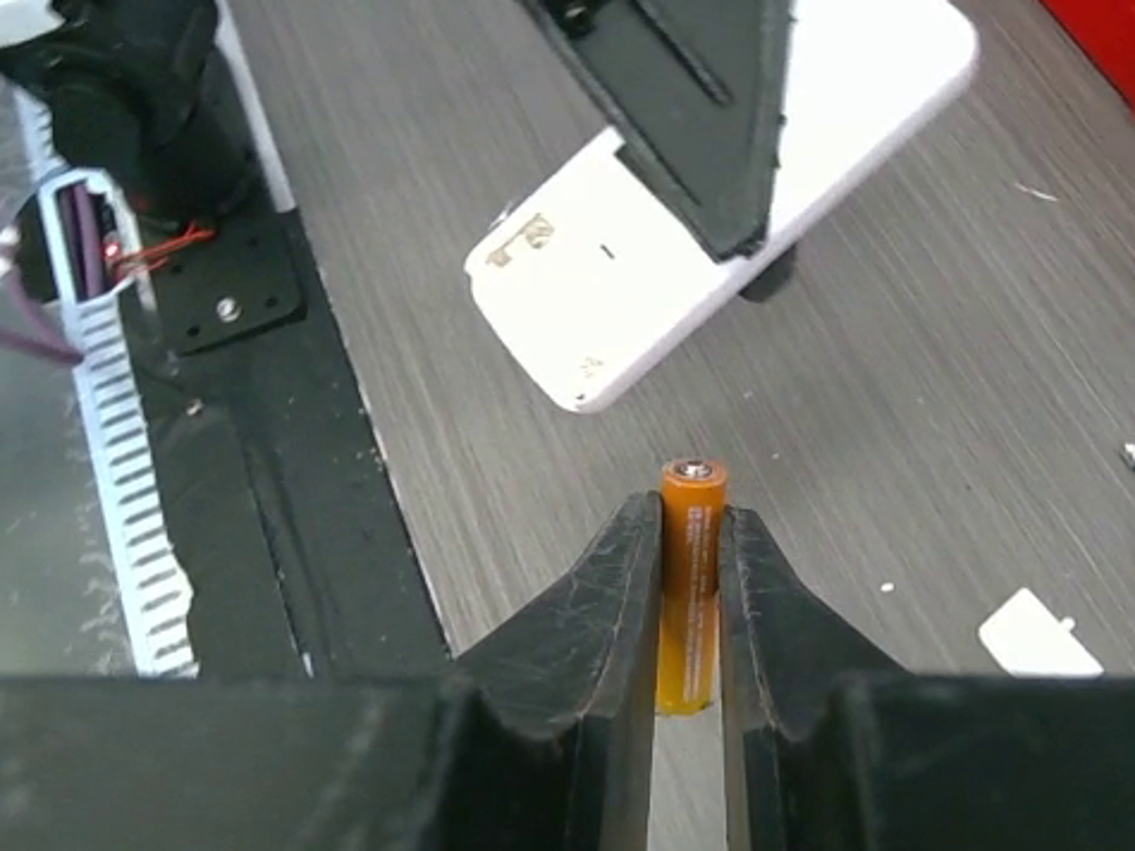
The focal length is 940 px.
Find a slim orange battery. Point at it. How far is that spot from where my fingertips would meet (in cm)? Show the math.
Where the fingertips would meet: pixel (688, 516), depth ≈ 14.9 cm
Slim orange battery: pixel (694, 486), depth ≈ 13.9 cm
Forward = object depth − fingertip depth = 13.9 − 14.9 = -1.0 cm
Right of the fingertips ≈ 0.1 cm
Down from the fingertips ≈ -0.6 cm
Distance = √(forward² + right² + down²) = √((-1.0)² + 0.1² + (-0.6)²) = 1.2 cm
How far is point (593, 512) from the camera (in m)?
0.439
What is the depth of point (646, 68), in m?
0.213
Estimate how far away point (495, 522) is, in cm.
43.7
